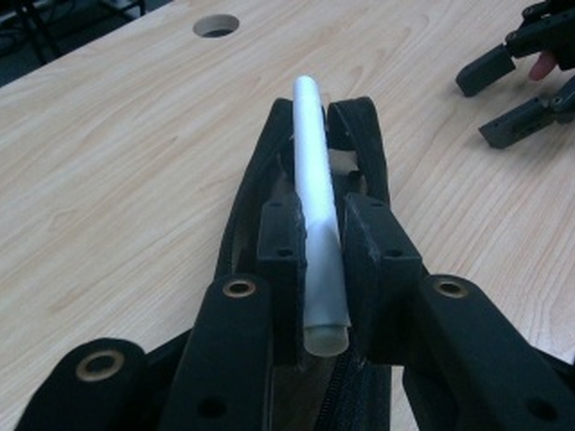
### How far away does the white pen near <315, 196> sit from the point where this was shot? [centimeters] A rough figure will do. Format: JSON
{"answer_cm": 13}

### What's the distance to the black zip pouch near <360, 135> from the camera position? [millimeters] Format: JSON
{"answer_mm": 197}

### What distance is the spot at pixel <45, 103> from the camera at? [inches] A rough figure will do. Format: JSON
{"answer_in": 14}

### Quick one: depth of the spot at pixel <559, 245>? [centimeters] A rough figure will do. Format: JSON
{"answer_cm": 23}

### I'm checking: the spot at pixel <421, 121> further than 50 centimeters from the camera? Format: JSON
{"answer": false}

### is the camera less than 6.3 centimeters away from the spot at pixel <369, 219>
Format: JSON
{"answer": false}

